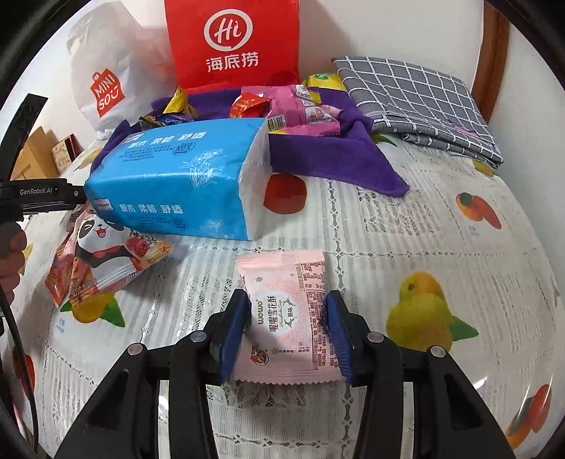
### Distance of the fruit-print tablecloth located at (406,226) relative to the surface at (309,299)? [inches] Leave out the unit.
4

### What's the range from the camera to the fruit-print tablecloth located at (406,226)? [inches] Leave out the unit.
6

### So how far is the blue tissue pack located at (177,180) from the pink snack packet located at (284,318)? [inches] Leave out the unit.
4

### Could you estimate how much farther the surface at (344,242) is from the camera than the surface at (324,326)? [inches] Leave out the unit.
2

